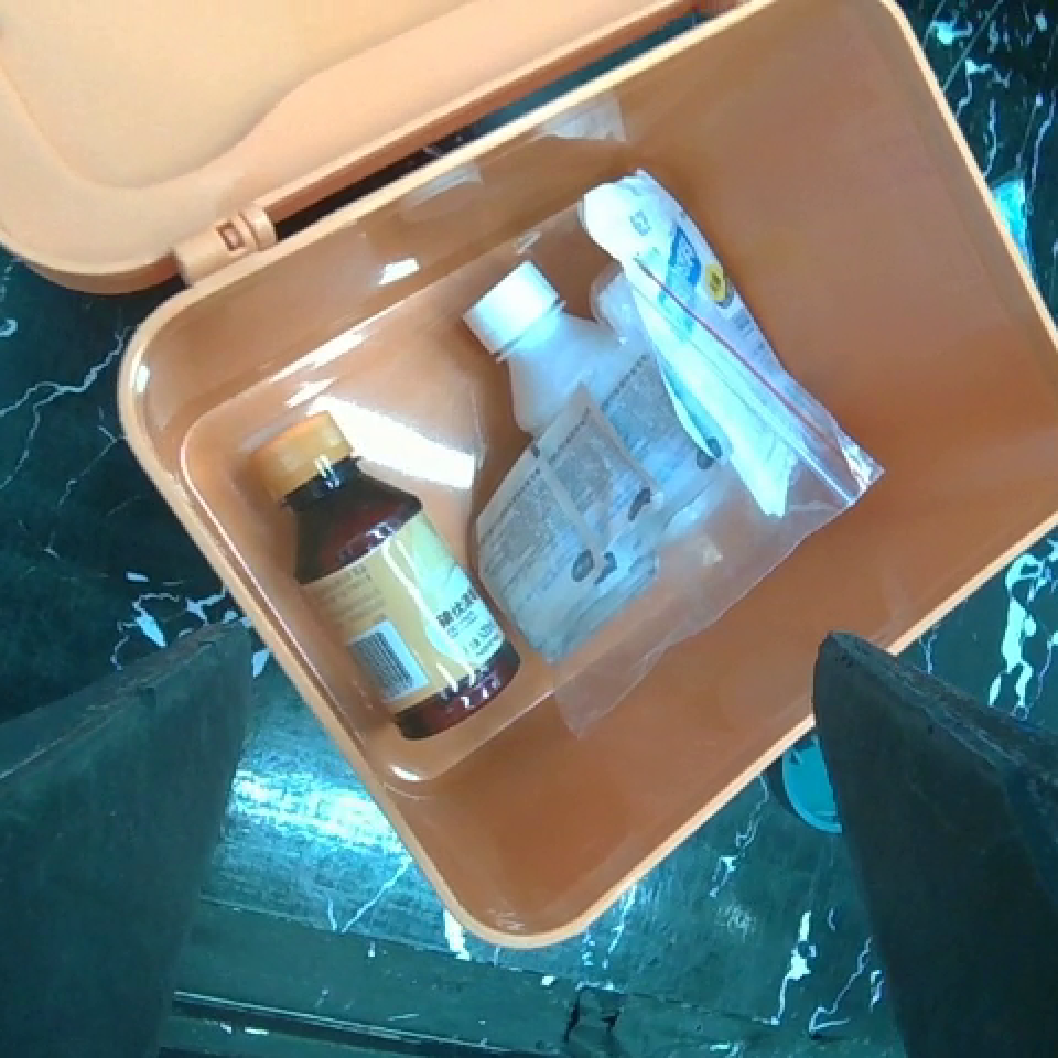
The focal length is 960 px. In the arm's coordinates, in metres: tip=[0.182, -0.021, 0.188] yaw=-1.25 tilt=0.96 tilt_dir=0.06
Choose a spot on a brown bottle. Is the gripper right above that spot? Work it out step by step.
Brown bottle: at (386, 585)
Spot straight below the gripper: (374, 614)
Offset right in the image ≈ 0.003 m
Offset up in the image ≈ 0.009 m
Image right, in the arm's axes = (cos(yaw), sin(yaw)) = (cos(-1.25), sin(-1.25)) = (0.315, -0.949)
Image up, in the arm's axes = (-sin(yaw), cos(yaw)) = (0.949, 0.315)
Move = offset right · image right + offset up · image up = 0.003 · (0.315, -0.949) + 0.009 · (0.949, 0.315) = (0.009, 0.000) m
Goal = tip + move = (0.182, -0.021) + (0.009, 0.000) = (0.191, -0.021) m
Length of the move = √(0.009² + 0.000²) = 0.009 m
Lined up (within 0.02 m)? 0.009 < 0.02, so yes
